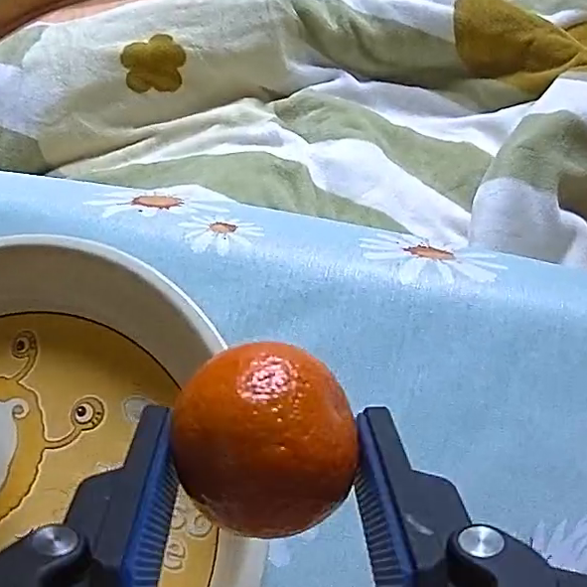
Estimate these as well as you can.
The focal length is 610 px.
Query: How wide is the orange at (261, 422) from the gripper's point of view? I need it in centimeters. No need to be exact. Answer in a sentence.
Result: The real-world width of the orange at (261, 422) is close to 3 cm.
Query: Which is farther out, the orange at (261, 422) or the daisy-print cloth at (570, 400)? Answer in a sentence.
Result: Comparing how far the orange at (261, 422) and the daisy-print cloth at (570, 400) are from the camera, the farther is the daisy-print cloth.
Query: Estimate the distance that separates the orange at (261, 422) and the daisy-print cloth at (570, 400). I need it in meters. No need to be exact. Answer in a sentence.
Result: distance from the orange at (261, 422) to the daisy-print cloth at (570, 400) is roughly 0.14 m
